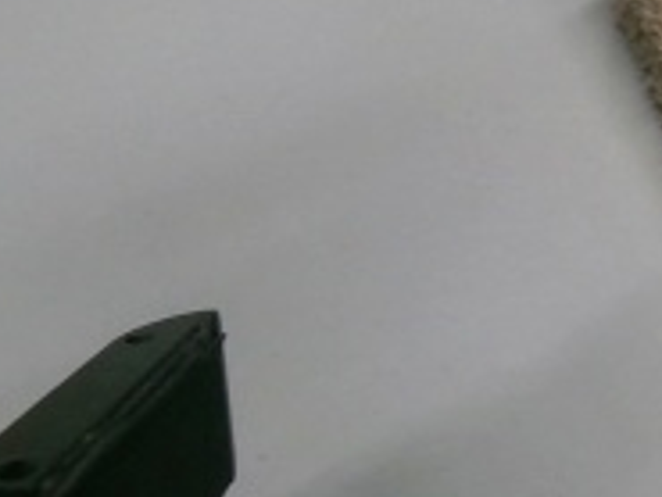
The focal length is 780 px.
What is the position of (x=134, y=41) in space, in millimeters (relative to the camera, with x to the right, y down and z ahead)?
(-44, -47, 191)

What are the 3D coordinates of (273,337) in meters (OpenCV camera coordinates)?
(-0.010, 0.017, 0.145)

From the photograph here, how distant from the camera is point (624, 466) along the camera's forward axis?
12.7cm

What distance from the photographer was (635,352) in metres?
0.14

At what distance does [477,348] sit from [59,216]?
0.281ft

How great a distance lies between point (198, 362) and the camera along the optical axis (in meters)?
0.09

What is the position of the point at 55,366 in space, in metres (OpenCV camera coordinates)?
(-0.047, 0.021, 0.144)

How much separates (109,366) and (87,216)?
0.272 ft

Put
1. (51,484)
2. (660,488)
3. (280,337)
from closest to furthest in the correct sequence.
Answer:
(51,484), (660,488), (280,337)

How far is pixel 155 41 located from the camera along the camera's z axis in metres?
0.19

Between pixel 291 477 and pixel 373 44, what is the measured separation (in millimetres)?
107

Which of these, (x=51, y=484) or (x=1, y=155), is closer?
(x=51, y=484)

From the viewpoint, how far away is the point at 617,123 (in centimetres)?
17.4

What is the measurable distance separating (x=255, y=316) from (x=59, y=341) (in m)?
0.03

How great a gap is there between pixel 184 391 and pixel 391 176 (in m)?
0.09

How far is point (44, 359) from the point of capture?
14.5 cm

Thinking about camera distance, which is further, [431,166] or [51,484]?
[431,166]

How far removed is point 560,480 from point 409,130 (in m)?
0.08

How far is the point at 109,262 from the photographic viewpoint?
15.6cm

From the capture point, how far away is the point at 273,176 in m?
0.17

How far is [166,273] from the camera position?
6.07 inches

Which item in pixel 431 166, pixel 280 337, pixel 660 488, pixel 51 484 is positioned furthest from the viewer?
pixel 431 166

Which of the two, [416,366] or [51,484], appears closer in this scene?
[51,484]
